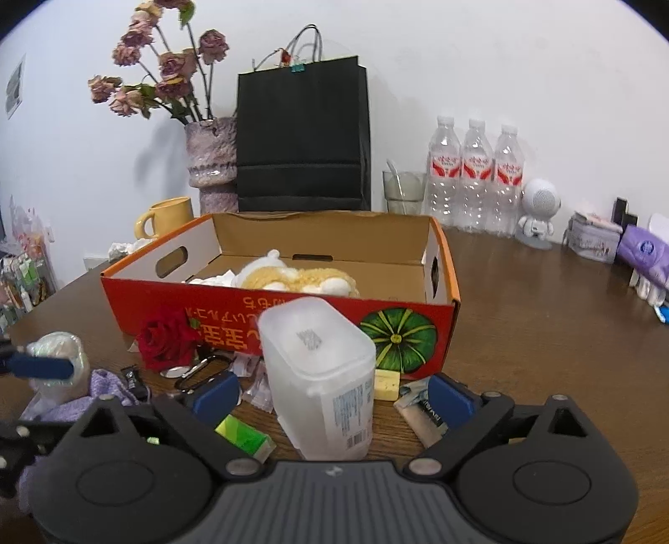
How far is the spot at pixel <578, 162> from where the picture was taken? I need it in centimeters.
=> Maybe 45.8cm.
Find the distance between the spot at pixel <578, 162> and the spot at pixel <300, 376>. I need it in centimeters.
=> Estimated: 70.1cm.
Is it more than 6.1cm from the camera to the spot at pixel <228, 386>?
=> Yes
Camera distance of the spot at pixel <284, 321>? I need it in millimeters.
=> I'd say 159mm.
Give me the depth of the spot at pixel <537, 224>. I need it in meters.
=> The spot at pixel <537, 224> sits about 0.507m away.
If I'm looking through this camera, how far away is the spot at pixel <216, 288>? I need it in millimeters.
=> The camera is 221mm from the spot at pixel <216, 288>.
